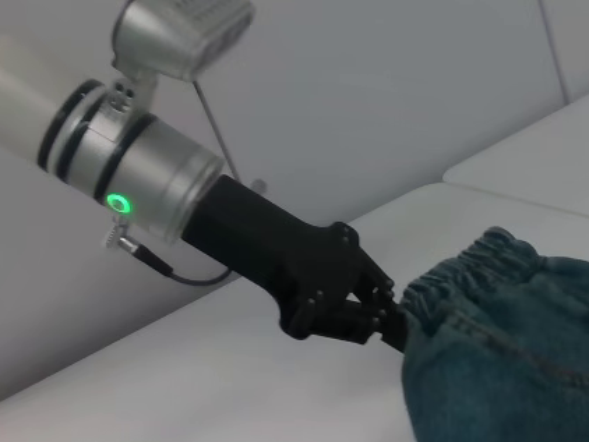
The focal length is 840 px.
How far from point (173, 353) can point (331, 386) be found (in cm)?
21.2

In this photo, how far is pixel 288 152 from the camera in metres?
0.869

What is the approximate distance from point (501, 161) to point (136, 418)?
0.474 metres

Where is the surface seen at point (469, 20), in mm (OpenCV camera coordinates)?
(190, -219, 913)

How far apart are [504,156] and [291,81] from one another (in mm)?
250

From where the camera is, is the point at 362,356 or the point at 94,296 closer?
the point at 362,356

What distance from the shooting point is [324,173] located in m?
0.892

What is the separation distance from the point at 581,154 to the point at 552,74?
0.574ft

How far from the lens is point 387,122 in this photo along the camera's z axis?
2.969ft

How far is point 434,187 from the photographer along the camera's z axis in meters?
0.906

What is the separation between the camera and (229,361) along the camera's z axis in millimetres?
699

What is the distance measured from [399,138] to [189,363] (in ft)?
1.146

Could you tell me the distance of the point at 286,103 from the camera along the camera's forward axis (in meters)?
0.856

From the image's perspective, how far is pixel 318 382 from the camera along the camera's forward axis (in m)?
0.607

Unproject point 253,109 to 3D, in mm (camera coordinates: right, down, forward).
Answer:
(-41, -111, 843)

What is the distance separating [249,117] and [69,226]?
0.657 ft

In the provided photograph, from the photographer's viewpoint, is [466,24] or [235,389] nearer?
[235,389]

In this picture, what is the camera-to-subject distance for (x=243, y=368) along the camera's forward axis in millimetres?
674

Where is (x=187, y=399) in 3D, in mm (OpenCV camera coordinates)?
(-83, 139, 666)

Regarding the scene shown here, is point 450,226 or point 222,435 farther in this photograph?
point 450,226

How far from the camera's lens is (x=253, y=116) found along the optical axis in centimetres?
84.5
